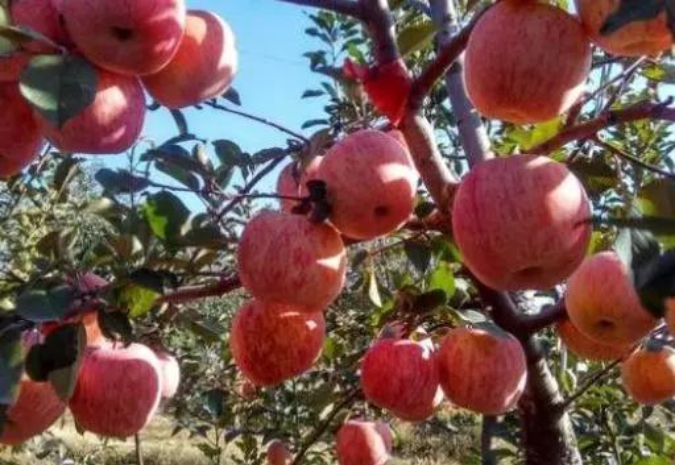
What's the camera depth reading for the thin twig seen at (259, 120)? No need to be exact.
101 cm

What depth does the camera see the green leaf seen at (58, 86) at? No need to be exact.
77 cm

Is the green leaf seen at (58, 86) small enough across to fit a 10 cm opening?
yes

